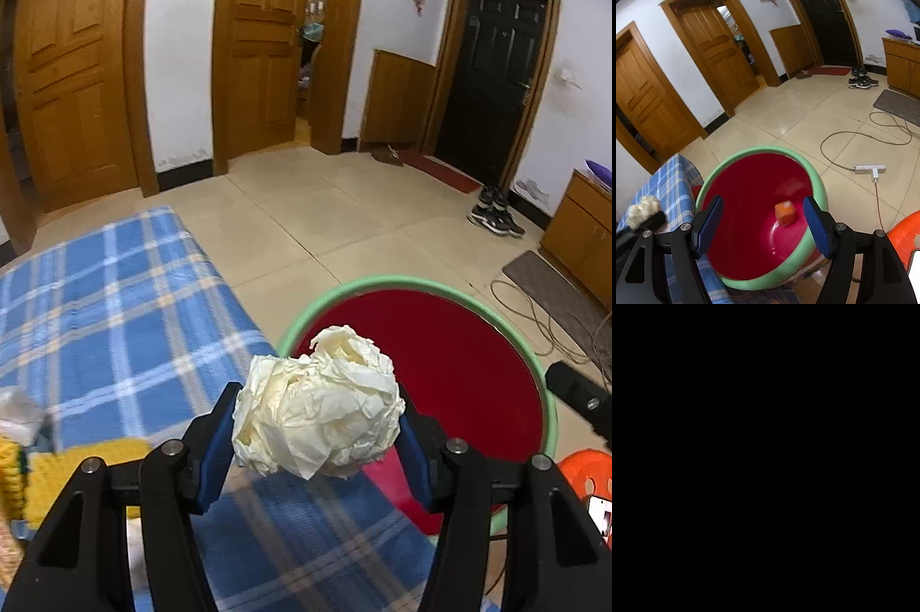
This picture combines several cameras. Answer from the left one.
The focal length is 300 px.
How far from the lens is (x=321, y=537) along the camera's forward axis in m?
0.122

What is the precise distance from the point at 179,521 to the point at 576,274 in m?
1.940

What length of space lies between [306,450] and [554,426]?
0.220m

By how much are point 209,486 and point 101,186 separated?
6.762 ft

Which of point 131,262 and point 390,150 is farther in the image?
point 390,150

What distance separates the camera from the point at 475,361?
0.930 ft

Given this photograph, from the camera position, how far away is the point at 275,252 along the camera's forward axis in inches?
46.73

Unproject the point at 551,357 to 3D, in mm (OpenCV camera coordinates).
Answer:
(969, 197, 884)

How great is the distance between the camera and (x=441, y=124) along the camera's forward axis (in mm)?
2193

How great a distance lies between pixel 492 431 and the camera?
24.7 centimetres

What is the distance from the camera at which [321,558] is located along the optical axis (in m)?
0.113

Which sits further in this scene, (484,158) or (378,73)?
(484,158)

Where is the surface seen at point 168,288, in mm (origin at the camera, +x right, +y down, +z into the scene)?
(-117, -15, 236)

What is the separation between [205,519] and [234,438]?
3.40 inches

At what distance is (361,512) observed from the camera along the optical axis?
13.2cm

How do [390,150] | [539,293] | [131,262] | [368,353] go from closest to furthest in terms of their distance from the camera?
[368,353] < [131,262] < [539,293] < [390,150]

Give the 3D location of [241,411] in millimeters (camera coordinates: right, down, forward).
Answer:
(-20, 33, 88)

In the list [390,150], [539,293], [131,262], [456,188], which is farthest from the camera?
[390,150]

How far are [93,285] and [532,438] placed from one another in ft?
1.359

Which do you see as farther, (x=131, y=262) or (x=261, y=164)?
(x=261, y=164)

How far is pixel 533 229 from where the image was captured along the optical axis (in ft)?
5.312

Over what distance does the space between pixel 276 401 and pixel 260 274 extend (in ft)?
3.386

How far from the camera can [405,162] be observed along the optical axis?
2.108 metres
